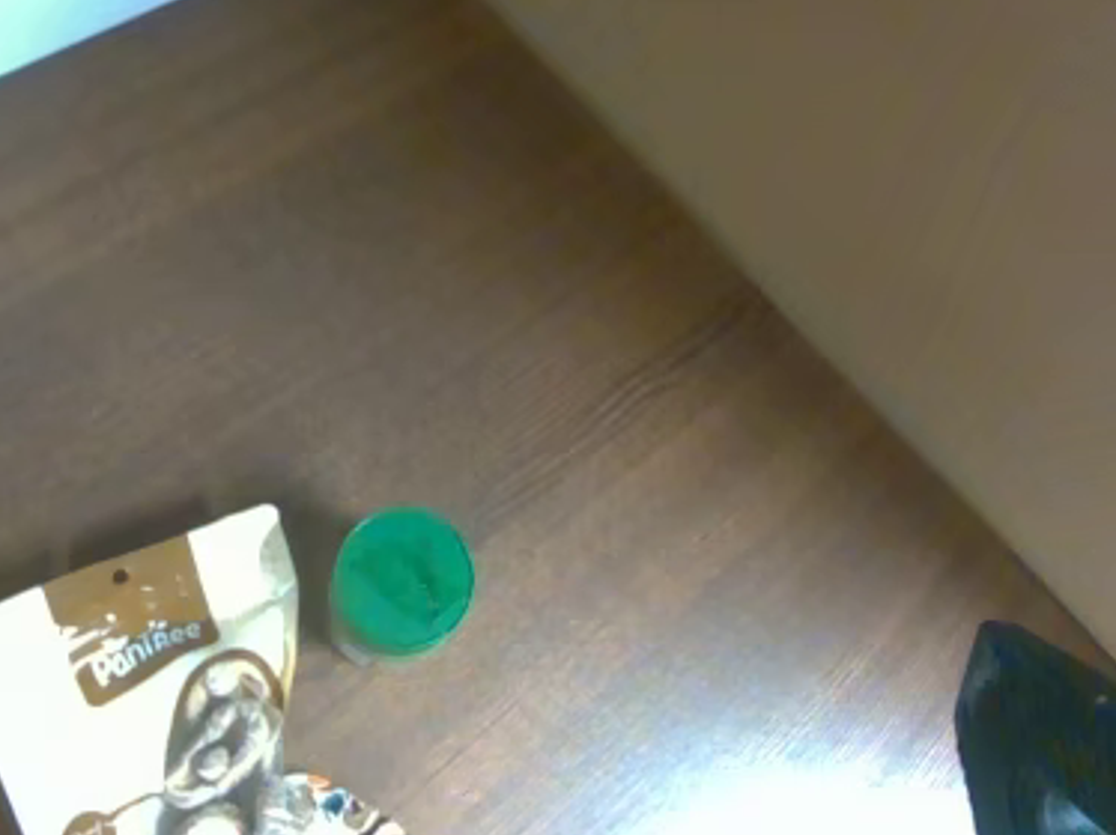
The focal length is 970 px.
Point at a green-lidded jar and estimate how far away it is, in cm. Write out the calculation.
Position in the image: (404, 565)
Endpoints: (402, 508), (402, 657)
Apparent size = 657 - 508 = 149 px
True size ~ 6.7 cm
Depth = focal length * true size / apparent size = 970 * 6.7 / 149 = 43.6 cm
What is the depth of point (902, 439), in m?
0.633
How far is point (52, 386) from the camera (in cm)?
54.1
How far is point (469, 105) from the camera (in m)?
0.688
